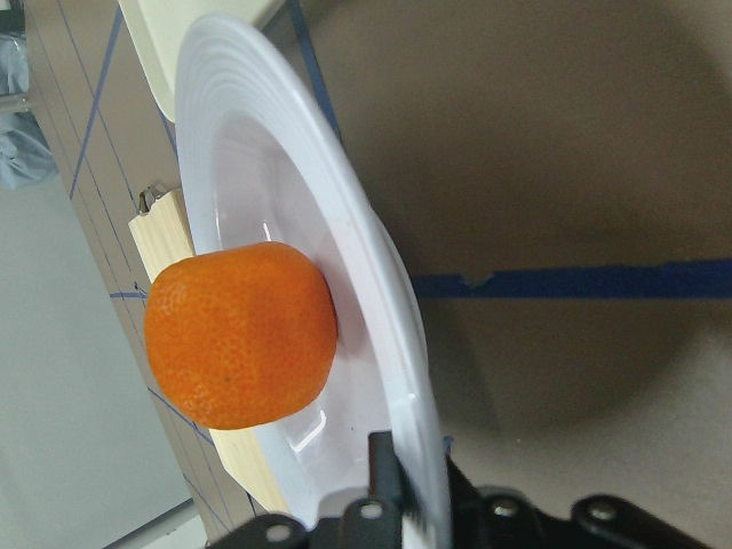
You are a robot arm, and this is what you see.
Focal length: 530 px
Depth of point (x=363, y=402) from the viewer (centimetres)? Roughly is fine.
Close to 21 centimetres.
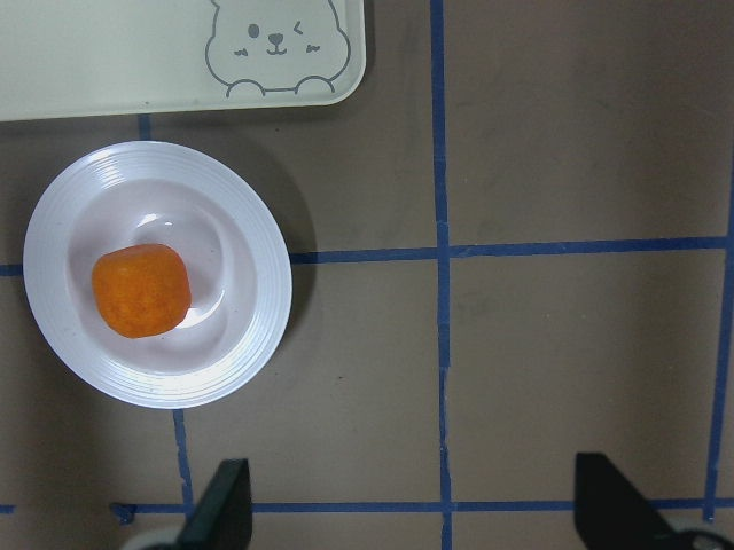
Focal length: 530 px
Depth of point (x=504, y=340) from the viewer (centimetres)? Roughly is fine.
Close to 46 centimetres.
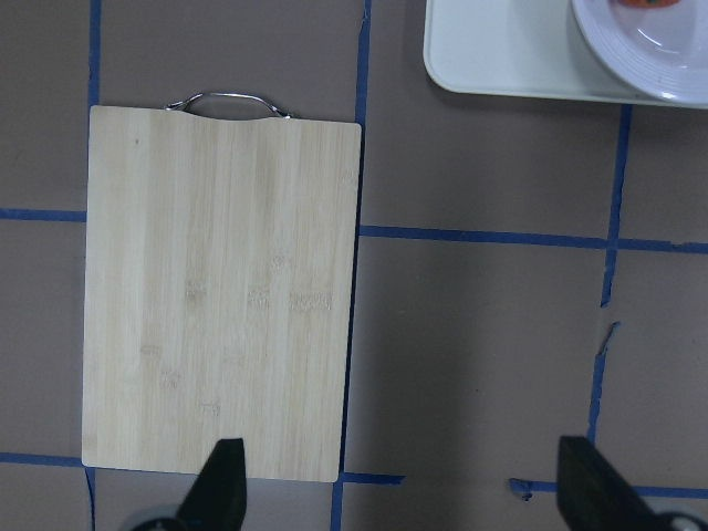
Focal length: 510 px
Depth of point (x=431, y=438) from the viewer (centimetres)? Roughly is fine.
Close to 49 centimetres.
